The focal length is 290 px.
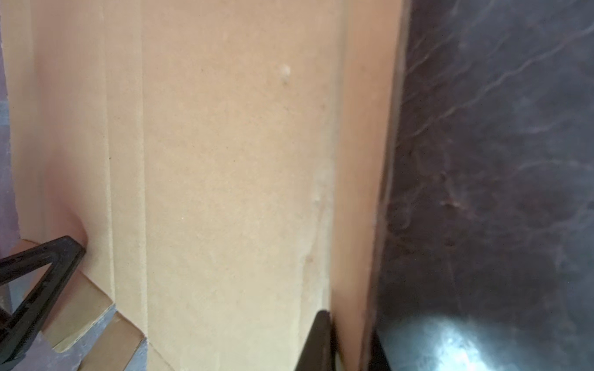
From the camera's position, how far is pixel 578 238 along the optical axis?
7.0cm

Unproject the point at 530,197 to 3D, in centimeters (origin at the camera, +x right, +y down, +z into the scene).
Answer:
(6.7, 0.3, 7.6)

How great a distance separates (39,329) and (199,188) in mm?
193

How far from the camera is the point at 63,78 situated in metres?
0.259

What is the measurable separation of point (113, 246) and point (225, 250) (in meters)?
0.141

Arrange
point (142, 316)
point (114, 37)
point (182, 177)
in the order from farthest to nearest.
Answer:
point (142, 316), point (114, 37), point (182, 177)

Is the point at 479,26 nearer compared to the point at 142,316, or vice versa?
the point at 479,26

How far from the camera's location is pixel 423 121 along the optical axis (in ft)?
0.301

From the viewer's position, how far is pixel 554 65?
6.7cm

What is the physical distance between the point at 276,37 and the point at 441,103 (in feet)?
0.204

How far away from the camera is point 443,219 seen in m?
0.093

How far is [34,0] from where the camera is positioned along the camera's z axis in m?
0.284

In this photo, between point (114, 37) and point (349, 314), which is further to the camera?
point (114, 37)

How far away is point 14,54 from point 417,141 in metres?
0.418

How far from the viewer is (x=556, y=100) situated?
68 millimetres

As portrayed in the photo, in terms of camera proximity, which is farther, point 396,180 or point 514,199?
point 396,180

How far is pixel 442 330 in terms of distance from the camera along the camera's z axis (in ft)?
0.324

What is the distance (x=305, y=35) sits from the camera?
99 millimetres

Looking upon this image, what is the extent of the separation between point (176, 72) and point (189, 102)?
17mm

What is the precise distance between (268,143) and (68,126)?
0.230 meters

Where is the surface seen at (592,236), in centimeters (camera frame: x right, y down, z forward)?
(7.8, 1.3, 6.8)

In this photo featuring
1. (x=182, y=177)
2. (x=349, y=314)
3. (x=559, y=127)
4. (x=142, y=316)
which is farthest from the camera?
(x=142, y=316)

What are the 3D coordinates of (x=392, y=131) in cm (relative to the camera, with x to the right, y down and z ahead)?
(3.4, -1.8, 9.9)
